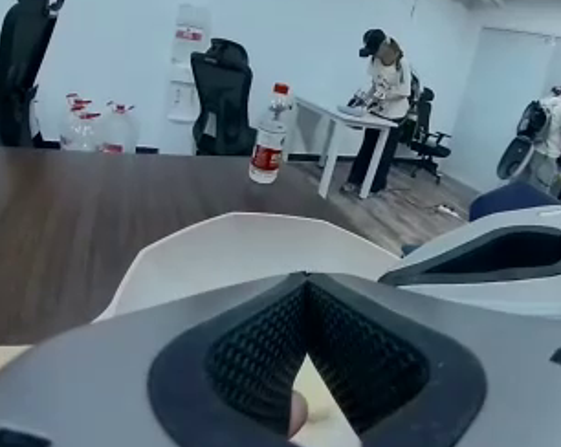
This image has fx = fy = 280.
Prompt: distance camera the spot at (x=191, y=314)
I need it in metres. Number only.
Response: 0.085

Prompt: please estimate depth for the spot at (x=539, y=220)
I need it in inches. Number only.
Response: 4.3

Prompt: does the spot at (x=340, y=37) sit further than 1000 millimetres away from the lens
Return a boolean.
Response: True

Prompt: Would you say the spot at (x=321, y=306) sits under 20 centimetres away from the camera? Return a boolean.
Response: True

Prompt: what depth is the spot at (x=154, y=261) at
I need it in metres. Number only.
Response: 0.264

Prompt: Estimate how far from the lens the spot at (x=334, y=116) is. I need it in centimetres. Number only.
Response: 203.3

